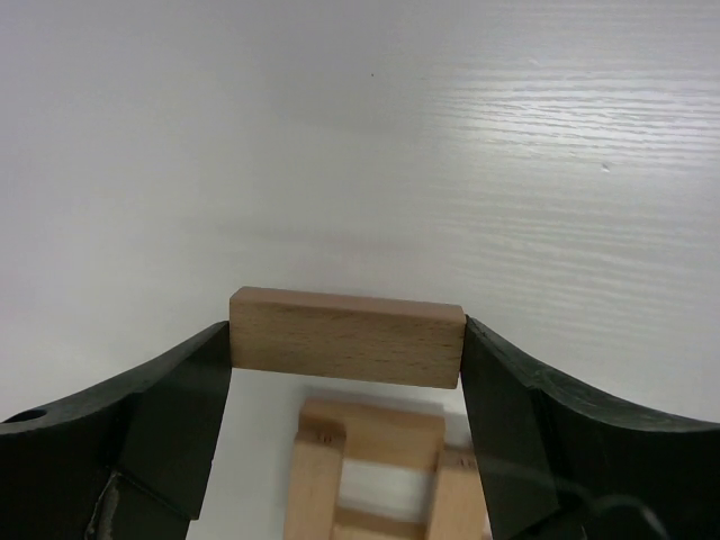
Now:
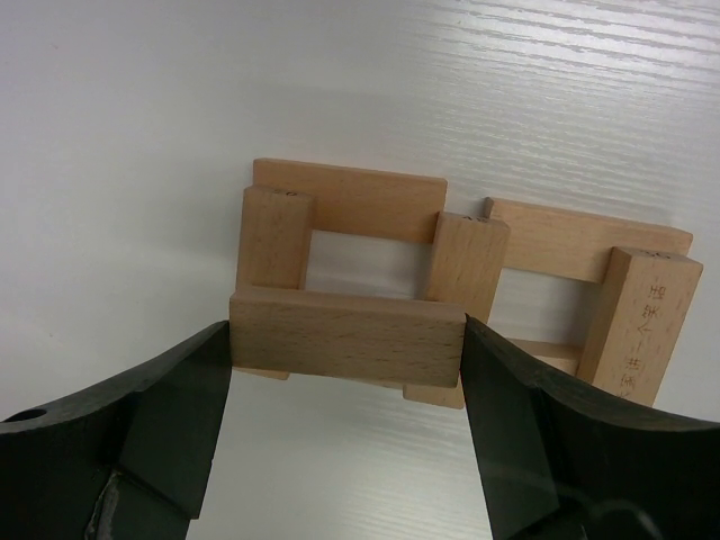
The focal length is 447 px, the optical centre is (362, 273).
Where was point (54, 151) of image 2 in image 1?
hidden
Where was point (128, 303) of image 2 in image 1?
hidden
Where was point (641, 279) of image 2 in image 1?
hidden
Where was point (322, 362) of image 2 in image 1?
moved
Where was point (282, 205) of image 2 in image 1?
[321, 452]
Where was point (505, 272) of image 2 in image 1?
hidden
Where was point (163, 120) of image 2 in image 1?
hidden
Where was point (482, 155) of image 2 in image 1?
hidden
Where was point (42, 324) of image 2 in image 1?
hidden
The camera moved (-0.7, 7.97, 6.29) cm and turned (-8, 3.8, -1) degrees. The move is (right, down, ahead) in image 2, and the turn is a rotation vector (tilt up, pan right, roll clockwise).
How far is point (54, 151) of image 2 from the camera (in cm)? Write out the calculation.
In image 1: hidden, so can't triangulate
Estimated depth ≈ 19.2 cm
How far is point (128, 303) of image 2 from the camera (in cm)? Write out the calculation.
In image 1: hidden, so can't triangulate
Estimated depth ≈ 21.1 cm
